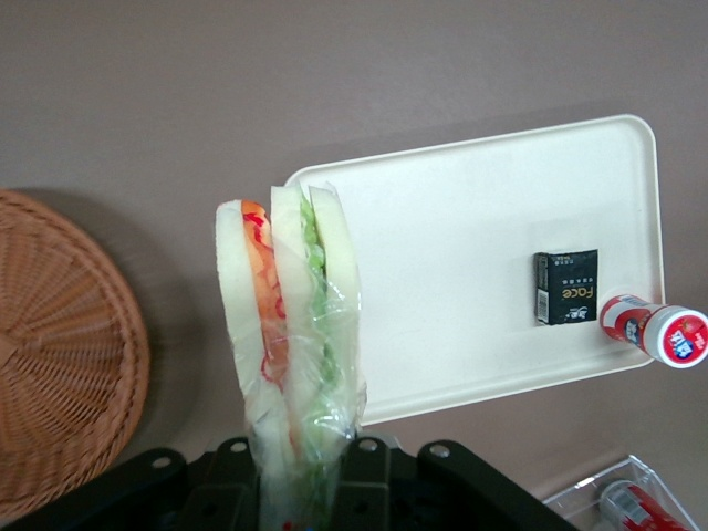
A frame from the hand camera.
How much is the distance from the tray at column 465, row 267 to the spot at column 417, row 282?
[a] 11 centimeters
[b] 5 centimeters
[c] 7 centimeters
[d] 16 centimeters
b
am i right that the tray at column 465, row 267 is further from camera than the sandwich at column 289, row 331
[a] Yes
[b] No
a
Depth estimate for the spot at column 76, row 80, please.
[a] 25 centimeters
[b] 39 centimeters
[c] 17 centimeters
[d] 58 centimeters
b
Can you tell how far the spot at column 615, row 391 is from the camera?
[a] 139 centimeters
[b] 47 centimeters
[c] 237 centimeters
[d] 81 centimeters
b
Work out how far the spot at column 570, row 30 is from the camera's viewpoint.
[a] 42 centimeters
[b] 25 centimeters
a
Which is farther away in this picture, the spot at column 346, row 331 or the spot at column 417, row 282?
[a] the spot at column 346, row 331
[b] the spot at column 417, row 282
b
